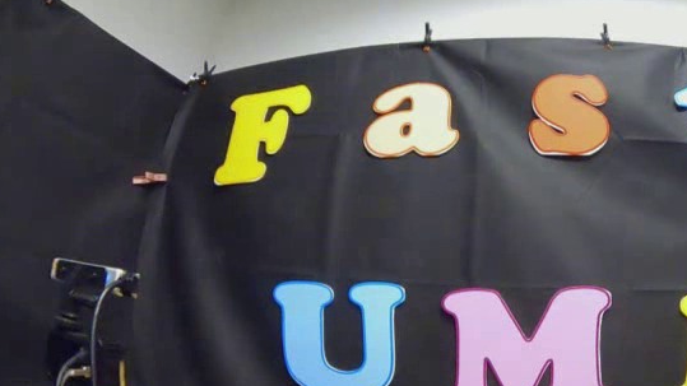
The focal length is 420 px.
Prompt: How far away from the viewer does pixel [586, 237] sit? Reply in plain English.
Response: Close to 0.777 m.

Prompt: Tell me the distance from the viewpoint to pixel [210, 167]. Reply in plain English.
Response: Depth: 1.208 m.

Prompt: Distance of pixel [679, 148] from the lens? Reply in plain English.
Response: About 0.768 m.

